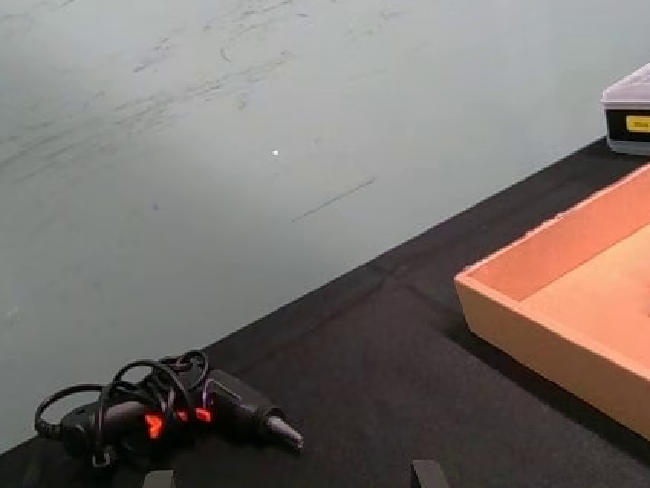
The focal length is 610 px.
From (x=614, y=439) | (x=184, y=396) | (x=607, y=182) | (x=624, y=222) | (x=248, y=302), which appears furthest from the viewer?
(x=248, y=302)

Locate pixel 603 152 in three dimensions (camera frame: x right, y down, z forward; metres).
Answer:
(0.234, -0.078, 0.531)

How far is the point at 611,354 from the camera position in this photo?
10.54 inches

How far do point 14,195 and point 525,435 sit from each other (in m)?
0.560

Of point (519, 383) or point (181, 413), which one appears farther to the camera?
point (181, 413)

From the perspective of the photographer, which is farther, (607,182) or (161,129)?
(161,129)

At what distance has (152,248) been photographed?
2.290 ft

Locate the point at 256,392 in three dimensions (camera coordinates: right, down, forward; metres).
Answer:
(-0.042, 0.089, 0.360)

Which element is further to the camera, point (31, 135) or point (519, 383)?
point (31, 135)

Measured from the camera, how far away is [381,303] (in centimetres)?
43.3

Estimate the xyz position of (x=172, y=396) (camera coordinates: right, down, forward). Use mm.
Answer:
(-91, 91, 350)

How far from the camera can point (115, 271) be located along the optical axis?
68.9cm

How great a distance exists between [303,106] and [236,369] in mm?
393

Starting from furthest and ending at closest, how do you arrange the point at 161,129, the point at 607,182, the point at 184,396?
the point at 161,129
the point at 607,182
the point at 184,396

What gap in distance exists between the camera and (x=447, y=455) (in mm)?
297

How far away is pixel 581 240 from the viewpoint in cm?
39.1

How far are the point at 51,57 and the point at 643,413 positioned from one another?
596 mm

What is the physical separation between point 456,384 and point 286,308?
16.7 centimetres

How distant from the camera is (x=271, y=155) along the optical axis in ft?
2.365

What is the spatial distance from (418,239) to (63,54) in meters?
0.410

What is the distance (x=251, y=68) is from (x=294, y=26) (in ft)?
0.223

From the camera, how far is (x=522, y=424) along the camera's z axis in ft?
0.981

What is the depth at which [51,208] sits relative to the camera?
64.1cm
